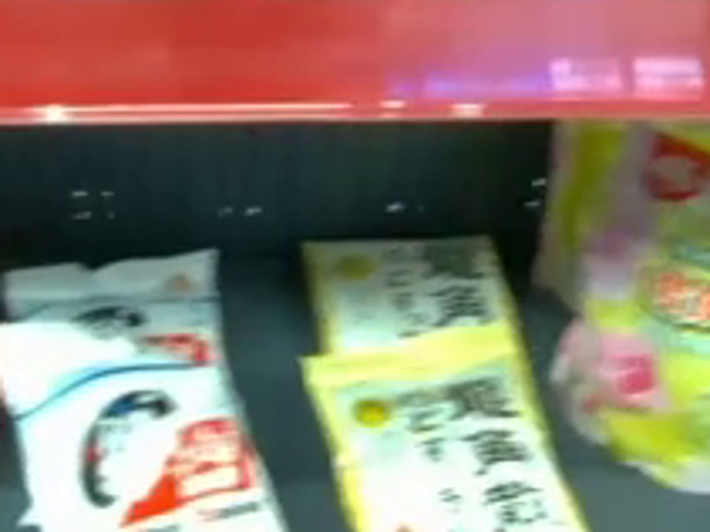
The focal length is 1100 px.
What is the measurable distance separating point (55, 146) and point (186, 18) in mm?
370

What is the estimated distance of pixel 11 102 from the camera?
270 millimetres

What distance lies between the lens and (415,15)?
0.887 feet

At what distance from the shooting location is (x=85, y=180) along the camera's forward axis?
63.0 centimetres

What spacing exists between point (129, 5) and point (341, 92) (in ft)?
0.18

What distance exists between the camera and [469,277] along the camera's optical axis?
658mm

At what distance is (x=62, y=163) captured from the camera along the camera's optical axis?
62.0 centimetres

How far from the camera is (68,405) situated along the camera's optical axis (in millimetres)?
532

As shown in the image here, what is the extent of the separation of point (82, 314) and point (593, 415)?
0.28 metres

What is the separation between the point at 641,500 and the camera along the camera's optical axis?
0.59 meters

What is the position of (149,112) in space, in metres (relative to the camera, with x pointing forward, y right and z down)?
(0.275, -0.052, -0.038)

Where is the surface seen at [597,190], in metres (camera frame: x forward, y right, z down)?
(0.560, 0.119, -0.037)

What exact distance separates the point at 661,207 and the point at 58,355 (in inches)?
11.86

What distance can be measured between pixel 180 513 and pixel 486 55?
314mm

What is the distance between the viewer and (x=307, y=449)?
1.933 feet

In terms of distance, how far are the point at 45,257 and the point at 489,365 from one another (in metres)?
0.27

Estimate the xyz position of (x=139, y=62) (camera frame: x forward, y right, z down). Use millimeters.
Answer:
(269, -53, -50)

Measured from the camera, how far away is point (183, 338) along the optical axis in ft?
2.01
